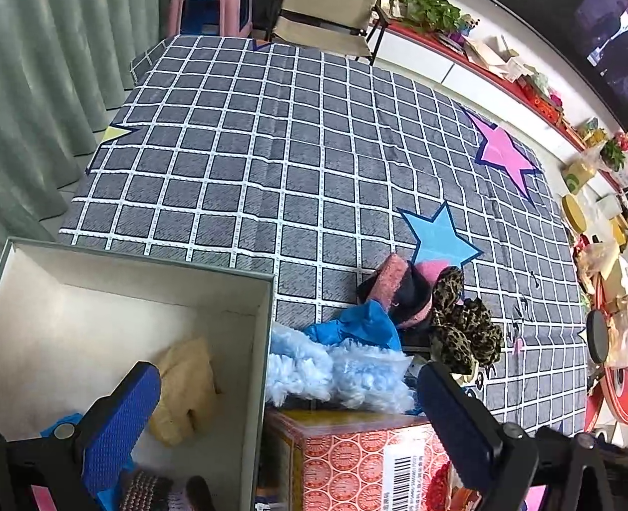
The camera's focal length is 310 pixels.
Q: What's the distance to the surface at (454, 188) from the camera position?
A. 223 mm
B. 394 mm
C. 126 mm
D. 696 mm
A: B. 394 mm
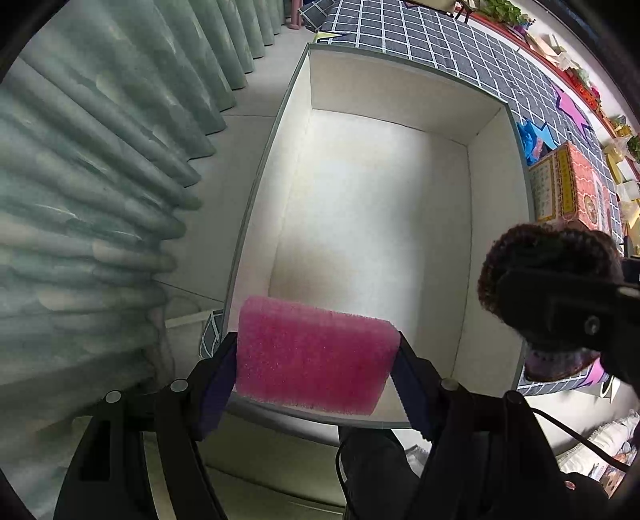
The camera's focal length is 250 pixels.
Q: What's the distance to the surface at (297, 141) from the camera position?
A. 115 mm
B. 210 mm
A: B. 210 mm
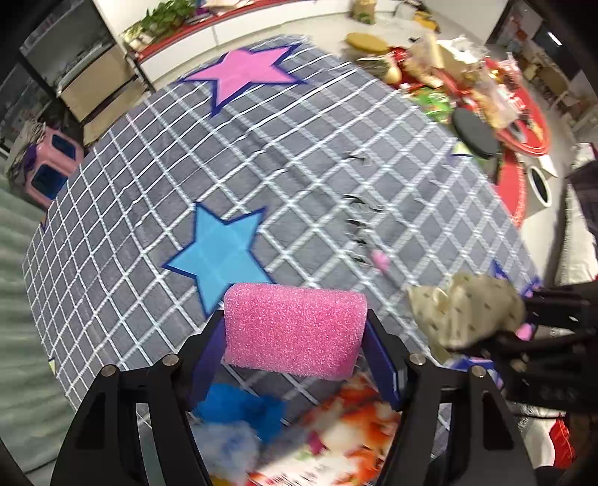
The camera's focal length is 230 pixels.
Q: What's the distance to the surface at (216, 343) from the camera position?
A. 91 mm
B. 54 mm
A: A. 91 mm
